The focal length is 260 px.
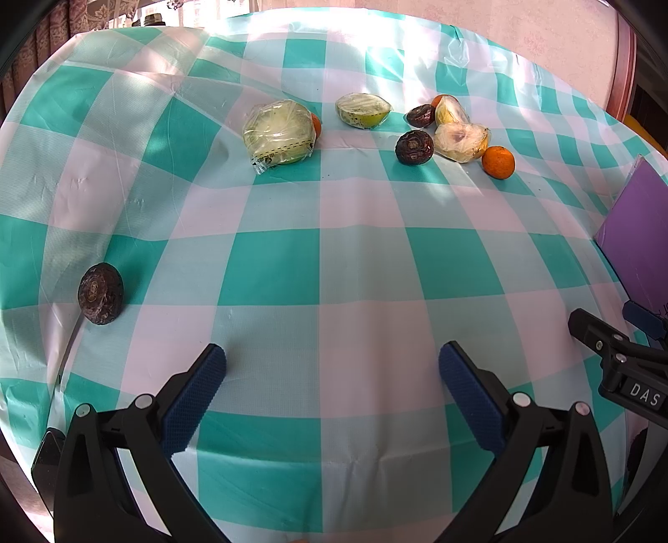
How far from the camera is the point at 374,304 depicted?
5.15 inches

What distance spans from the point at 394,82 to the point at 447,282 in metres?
0.308

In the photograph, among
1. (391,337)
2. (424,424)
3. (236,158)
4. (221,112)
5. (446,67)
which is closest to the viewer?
(424,424)

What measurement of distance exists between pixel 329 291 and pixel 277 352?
0.138ft

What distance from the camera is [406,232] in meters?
0.163

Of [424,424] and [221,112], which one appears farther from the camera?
[221,112]

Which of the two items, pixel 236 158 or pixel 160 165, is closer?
pixel 160 165

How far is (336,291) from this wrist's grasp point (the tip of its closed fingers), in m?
0.026

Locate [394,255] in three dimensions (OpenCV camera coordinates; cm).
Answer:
(3.7, -1.2, 15.1)

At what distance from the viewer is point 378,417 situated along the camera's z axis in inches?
3.83

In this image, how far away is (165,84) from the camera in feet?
0.393

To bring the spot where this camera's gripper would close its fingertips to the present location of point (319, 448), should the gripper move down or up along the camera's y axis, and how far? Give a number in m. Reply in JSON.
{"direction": "down", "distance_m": 0.037}

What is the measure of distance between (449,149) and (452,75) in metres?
0.203

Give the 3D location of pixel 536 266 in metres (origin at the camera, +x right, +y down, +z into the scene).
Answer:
(0.150, -0.006, 0.146)

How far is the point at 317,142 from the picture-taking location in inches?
9.59

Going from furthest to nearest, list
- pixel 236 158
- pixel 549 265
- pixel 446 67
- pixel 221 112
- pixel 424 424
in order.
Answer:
pixel 446 67 > pixel 236 158 > pixel 221 112 > pixel 549 265 > pixel 424 424

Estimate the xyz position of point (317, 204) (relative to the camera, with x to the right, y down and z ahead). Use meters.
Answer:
(-0.011, -0.050, 0.179)

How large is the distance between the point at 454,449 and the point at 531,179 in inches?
11.83

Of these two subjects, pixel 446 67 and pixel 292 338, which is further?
pixel 446 67

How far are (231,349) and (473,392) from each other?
108mm

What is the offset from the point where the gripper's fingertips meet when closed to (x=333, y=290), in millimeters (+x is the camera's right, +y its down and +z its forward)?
(1, -26, 6)

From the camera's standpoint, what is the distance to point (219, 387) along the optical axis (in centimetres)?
10.4

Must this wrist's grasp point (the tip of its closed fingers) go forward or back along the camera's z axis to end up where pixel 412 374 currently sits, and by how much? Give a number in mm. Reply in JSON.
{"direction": "back", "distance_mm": 22}

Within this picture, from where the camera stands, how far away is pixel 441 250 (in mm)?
153

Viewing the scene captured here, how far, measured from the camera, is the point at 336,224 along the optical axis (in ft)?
0.546

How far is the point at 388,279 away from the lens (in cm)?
14.0

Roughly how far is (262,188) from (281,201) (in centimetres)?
2.7
